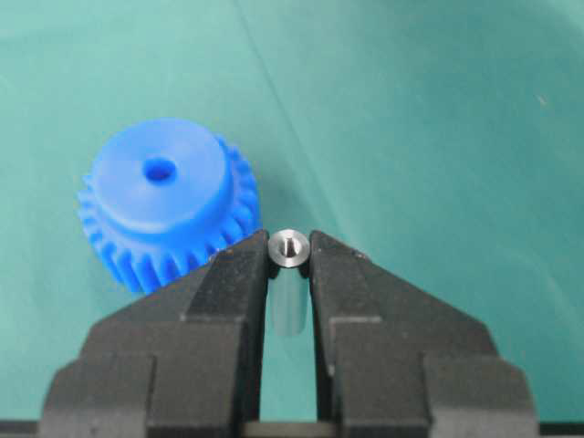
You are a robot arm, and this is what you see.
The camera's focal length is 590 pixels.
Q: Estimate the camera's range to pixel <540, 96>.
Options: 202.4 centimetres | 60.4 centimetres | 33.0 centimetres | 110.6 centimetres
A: 33.0 centimetres
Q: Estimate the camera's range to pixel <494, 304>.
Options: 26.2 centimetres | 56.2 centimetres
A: 26.2 centimetres
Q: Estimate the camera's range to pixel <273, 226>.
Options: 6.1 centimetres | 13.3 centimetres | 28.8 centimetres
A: 28.8 centimetres
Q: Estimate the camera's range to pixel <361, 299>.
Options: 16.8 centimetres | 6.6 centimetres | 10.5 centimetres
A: 10.5 centimetres
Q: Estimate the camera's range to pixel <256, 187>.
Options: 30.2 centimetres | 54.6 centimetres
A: 30.2 centimetres
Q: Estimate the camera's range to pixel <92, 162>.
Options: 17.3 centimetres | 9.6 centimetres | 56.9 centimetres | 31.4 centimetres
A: 31.4 centimetres
